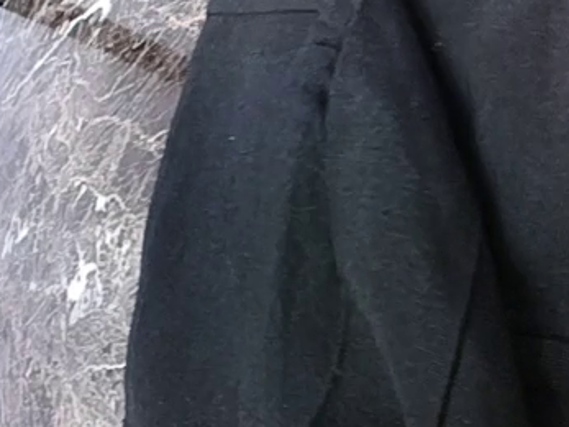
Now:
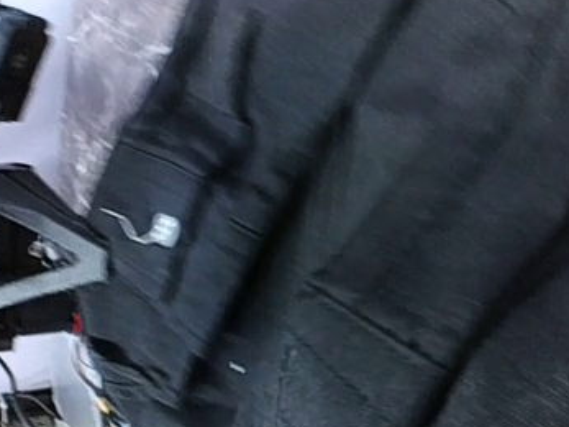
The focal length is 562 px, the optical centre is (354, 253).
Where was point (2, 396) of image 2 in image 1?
out of view
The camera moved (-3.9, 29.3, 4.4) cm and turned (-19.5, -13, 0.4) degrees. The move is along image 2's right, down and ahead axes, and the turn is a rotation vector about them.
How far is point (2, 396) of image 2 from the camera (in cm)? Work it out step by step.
Match in image 1: out of view, so can't triangulate
Depth by eye ≈ 64.9 cm
